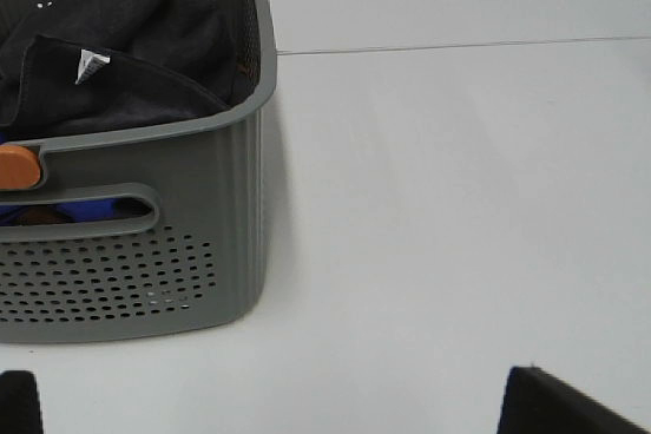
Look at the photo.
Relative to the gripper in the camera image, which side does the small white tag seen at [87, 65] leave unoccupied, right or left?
right
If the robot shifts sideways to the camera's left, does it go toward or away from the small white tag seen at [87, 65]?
toward
